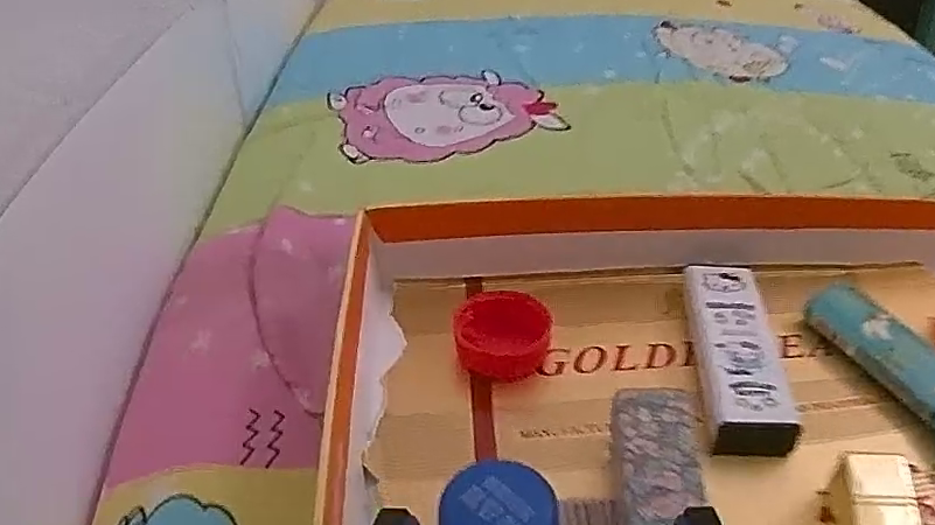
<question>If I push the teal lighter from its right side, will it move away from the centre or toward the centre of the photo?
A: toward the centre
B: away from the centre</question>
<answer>A</answer>
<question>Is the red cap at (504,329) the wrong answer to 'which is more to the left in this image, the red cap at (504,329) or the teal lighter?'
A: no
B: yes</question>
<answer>A</answer>
